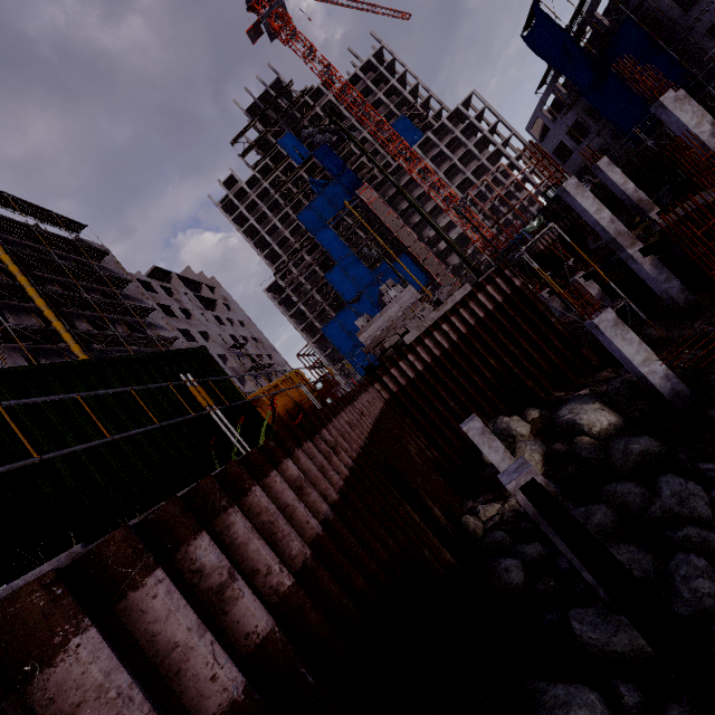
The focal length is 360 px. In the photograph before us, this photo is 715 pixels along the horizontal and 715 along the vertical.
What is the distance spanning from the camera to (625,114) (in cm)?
3222

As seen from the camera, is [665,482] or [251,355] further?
[251,355]

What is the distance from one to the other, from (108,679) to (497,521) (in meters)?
10.7

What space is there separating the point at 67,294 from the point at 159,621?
33.7 metres

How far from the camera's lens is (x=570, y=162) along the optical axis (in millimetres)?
44188

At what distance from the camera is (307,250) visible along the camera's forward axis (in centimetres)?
7912

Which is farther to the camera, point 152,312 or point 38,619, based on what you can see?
point 152,312

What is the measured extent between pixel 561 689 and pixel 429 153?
89.4 m

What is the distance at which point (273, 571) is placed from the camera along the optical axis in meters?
3.11

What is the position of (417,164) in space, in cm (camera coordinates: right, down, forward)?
(1109, -3575, 6631)

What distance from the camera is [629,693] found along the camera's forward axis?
5.11 metres

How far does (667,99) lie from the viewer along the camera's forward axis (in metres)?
14.8

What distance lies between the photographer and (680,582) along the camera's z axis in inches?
253

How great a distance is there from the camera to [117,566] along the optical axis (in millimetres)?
2158

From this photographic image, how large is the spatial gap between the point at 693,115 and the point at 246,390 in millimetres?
46472

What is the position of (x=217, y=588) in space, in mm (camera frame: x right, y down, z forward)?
(-1020, 1679, 2602)

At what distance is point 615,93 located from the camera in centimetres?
3159

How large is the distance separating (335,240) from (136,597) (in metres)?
77.9

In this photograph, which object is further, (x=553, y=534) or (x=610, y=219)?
(x=610, y=219)

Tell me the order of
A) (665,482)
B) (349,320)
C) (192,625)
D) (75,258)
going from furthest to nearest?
(349,320)
(75,258)
(665,482)
(192,625)

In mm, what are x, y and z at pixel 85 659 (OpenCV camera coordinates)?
(-1290, 1433, 1695)

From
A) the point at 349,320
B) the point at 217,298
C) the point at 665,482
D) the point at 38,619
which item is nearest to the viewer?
the point at 38,619

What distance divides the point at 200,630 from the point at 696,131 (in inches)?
877
